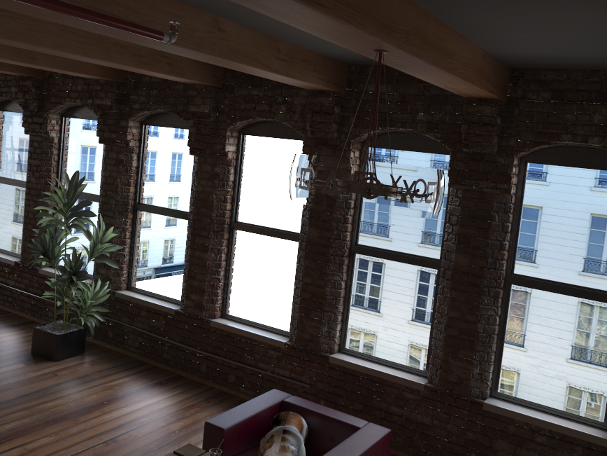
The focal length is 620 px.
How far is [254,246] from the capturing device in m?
6.51

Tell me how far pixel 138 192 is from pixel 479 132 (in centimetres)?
425

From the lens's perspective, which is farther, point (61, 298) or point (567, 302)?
point (61, 298)

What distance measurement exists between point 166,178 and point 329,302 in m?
2.58

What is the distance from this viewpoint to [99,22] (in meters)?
2.59

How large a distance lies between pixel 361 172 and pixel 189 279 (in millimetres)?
4314

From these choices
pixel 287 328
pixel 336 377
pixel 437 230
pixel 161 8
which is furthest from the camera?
pixel 287 328

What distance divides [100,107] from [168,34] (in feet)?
15.1

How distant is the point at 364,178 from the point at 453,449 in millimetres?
3353

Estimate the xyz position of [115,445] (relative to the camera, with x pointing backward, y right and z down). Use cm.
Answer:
(-525, -155, 178)

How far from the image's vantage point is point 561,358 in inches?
194

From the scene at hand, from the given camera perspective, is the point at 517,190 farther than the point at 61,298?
No

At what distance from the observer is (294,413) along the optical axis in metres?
4.74

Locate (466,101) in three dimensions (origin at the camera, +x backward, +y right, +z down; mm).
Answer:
(-4822, 1288, -1001)

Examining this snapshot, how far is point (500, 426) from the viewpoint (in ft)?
16.5

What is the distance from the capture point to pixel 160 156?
284 inches

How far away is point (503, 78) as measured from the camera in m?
4.67

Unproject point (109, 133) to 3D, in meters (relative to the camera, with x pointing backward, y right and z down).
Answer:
(-7.31, -2.28, -1.11)

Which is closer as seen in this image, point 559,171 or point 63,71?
point 559,171

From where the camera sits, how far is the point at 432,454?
212 inches

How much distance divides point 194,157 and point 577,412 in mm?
4435

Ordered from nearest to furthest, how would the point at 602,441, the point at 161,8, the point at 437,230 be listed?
1. the point at 161,8
2. the point at 602,441
3. the point at 437,230

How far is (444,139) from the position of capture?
201 inches
